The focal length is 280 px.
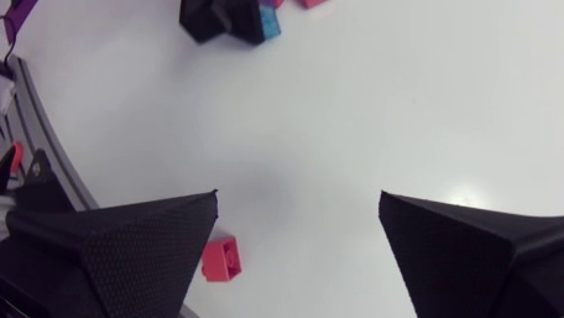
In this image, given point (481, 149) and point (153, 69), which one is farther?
point (153, 69)

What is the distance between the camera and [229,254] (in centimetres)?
21.6

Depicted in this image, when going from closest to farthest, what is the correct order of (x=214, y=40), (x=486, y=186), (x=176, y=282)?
(x=176, y=282), (x=486, y=186), (x=214, y=40)

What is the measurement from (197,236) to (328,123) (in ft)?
0.537

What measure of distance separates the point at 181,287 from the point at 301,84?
0.645 feet

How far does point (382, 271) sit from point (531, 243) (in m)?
0.191

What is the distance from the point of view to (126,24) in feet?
0.946

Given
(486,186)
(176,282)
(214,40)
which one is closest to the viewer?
(176,282)

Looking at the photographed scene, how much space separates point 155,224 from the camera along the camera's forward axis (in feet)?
0.221

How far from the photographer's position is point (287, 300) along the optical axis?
21.8cm

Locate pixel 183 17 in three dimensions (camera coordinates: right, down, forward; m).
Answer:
(-0.056, -0.075, 0.134)

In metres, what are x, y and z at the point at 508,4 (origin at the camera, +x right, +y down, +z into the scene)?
(0.262, -0.172, 0.208)

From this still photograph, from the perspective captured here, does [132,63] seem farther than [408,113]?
Yes

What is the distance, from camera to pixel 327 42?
23.9 centimetres

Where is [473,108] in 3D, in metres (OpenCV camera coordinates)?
(0.172, -0.042, 0.208)

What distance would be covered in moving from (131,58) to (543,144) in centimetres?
45.5

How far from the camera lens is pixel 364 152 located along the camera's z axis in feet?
0.729

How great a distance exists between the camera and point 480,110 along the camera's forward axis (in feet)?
0.678

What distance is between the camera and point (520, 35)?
0.667 feet

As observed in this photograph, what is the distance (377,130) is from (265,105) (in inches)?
3.88

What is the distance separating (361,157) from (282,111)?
0.077 m

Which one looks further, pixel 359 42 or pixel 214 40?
pixel 214 40

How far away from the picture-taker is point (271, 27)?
23.0cm
